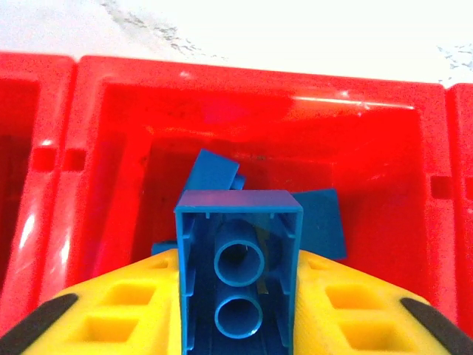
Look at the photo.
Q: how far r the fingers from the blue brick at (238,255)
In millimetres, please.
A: ~8 millimetres
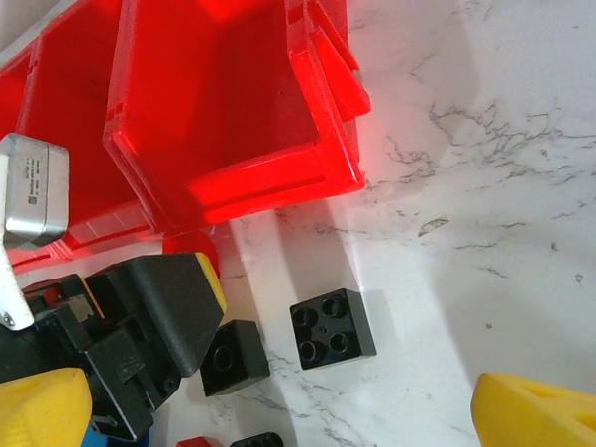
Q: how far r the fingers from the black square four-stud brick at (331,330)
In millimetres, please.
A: ~90 millimetres
